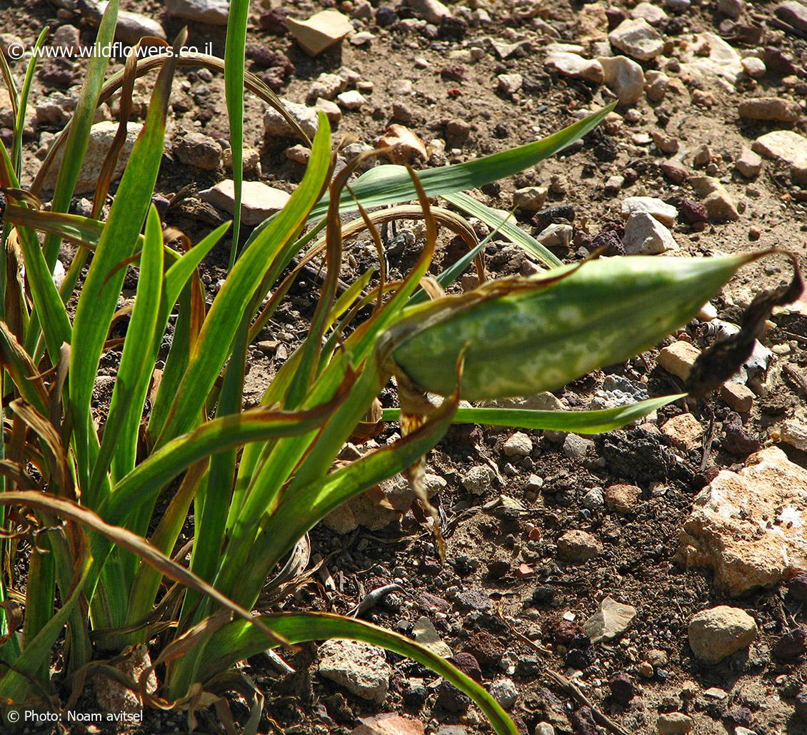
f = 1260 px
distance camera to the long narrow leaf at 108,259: 29.6cm.
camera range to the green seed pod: 24.4cm.
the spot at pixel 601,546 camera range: 37.2cm.
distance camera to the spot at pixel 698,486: 39.1cm.
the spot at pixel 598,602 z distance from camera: 36.1cm.
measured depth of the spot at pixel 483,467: 38.9cm.
